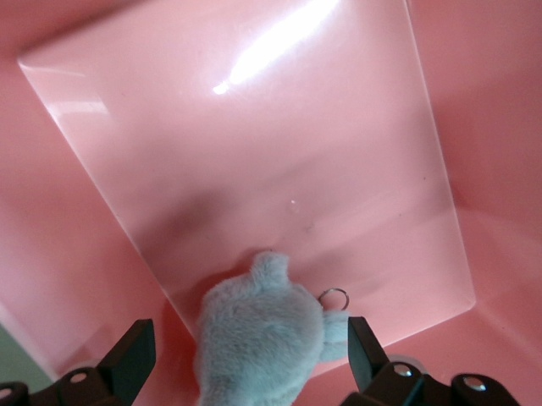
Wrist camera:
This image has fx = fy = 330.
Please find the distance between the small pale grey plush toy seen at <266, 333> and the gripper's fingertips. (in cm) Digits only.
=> 1.7
